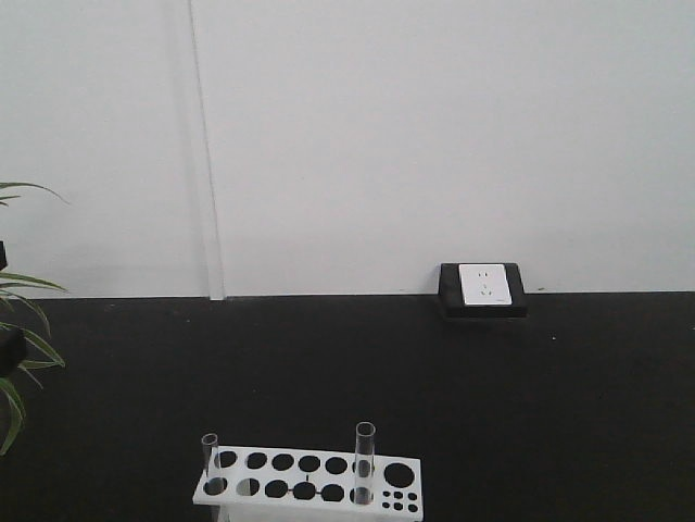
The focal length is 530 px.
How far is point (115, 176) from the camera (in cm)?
96.2
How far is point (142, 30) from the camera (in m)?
0.854
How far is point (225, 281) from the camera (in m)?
1.033
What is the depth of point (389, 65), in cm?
88.0
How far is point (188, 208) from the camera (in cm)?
97.2
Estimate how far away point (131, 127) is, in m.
0.924
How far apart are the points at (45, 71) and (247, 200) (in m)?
0.383
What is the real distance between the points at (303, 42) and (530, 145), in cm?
42.9
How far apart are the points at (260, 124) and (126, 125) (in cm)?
23.3
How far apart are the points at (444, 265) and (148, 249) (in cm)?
56.6
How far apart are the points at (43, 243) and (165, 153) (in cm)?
29.8
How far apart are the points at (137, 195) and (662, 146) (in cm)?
94.2
